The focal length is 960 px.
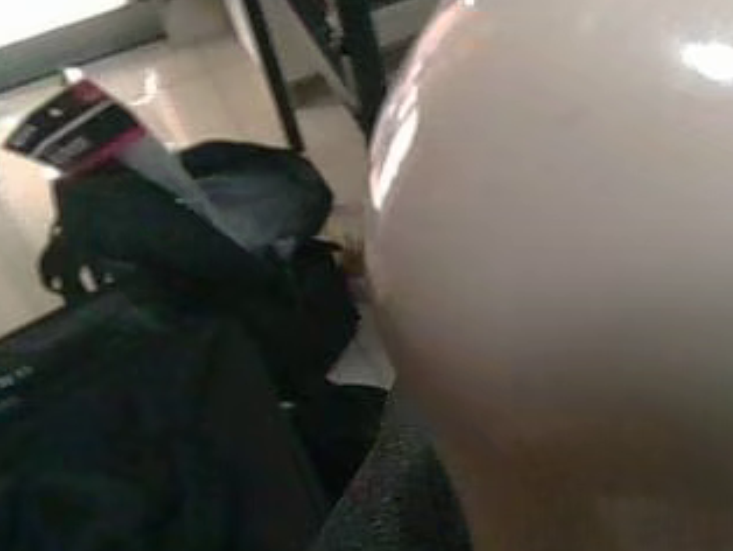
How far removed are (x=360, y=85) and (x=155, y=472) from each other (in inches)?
13.84

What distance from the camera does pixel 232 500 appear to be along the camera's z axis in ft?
2.540

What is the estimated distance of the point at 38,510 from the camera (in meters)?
0.748

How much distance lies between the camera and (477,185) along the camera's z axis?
0.059 m

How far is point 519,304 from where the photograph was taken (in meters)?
0.057

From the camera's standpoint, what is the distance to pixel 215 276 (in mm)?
949

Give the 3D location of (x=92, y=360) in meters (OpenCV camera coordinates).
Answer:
(-0.245, 0.078, 0.918)

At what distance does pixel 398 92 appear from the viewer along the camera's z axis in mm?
67

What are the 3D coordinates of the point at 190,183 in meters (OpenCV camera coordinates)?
(-0.170, -0.091, 0.995)

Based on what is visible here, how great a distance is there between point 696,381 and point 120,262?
929 millimetres

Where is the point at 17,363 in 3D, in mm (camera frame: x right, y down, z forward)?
(-309, 79, 918)

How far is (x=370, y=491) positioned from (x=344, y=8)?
1.942 ft

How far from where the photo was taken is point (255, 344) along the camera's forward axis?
0.901 m

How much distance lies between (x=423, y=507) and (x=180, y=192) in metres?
0.943

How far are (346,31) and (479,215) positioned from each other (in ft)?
1.979

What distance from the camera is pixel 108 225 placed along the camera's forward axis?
0.959m

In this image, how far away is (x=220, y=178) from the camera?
1.135 meters
